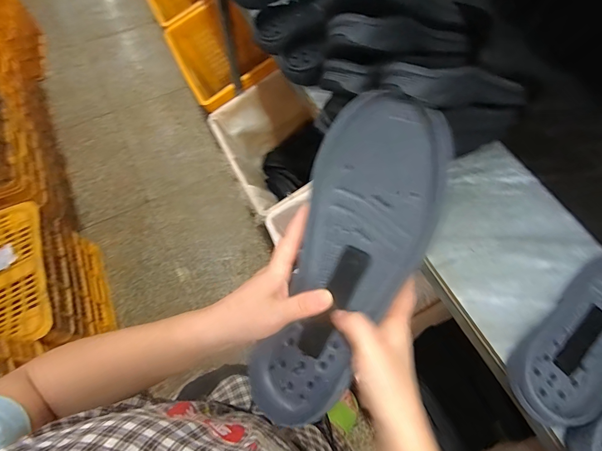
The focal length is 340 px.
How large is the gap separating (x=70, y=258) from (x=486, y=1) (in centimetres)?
154.1

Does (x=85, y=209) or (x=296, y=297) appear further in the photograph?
(x=85, y=209)

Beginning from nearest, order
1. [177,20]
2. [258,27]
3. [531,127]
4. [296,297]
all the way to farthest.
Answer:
[296,297]
[531,127]
[258,27]
[177,20]

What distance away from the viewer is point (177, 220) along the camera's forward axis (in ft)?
5.10

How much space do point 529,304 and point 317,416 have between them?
0.35 m

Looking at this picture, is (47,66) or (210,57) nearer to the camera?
(210,57)

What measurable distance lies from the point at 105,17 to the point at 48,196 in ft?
5.16

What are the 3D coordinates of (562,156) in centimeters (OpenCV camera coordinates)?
(44.9, -11.8, 57.7)

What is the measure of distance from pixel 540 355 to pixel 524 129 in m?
0.38

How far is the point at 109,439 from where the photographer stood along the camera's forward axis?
0.741 ft

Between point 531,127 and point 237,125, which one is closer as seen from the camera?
point 531,127

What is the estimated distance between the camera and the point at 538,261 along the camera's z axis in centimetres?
49.8

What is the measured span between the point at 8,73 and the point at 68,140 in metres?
0.35

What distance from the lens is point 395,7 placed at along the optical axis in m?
0.43

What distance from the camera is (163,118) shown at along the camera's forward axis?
5.983 feet

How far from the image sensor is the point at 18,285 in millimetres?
1034

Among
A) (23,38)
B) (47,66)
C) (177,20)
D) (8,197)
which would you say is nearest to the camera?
(8,197)

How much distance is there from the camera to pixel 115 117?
6.053 ft

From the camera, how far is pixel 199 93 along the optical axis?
169.4 cm

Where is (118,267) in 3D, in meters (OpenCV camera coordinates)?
(-0.787, 0.183, 1.460)

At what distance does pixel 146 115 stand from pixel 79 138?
353 mm

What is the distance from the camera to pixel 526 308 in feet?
1.52

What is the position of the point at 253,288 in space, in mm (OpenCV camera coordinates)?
(-43, 58, 309)
